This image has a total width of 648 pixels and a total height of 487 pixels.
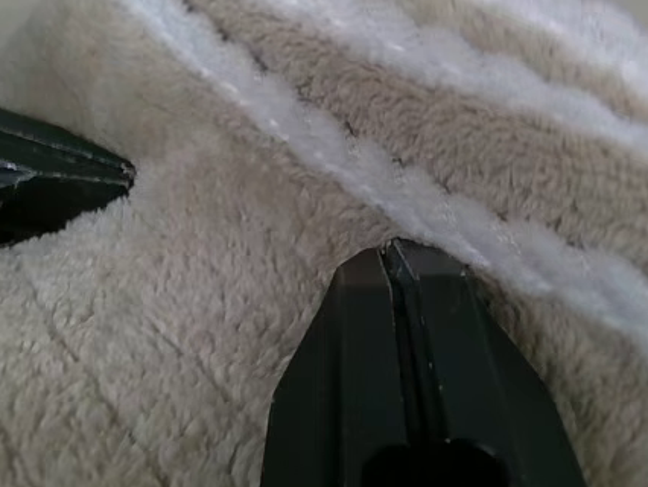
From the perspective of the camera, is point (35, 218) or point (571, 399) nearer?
point (571, 399)

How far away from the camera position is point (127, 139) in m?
0.110

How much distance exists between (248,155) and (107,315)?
0.108 feet

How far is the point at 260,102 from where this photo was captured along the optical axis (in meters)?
0.100

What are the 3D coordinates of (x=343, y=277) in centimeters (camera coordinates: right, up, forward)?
(0.2, -0.4, 7.7)

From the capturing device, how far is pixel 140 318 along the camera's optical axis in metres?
0.087

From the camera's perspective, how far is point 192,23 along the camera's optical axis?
0.111 metres

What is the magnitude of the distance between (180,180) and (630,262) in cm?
7.0

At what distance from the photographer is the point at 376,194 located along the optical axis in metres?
0.090

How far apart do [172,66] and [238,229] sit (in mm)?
37

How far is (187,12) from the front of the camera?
11.2 cm

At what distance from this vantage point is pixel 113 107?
4.44 inches

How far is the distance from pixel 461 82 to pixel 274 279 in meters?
0.041

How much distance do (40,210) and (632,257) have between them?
0.303ft

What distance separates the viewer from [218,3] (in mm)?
110

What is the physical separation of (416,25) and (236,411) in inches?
2.59

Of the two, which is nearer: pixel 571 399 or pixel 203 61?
pixel 571 399

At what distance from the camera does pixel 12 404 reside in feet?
0.264

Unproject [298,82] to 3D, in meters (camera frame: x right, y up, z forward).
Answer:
(-0.004, 0.026, 0.098)

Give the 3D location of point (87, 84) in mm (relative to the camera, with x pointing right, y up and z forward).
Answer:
(-46, 31, 117)
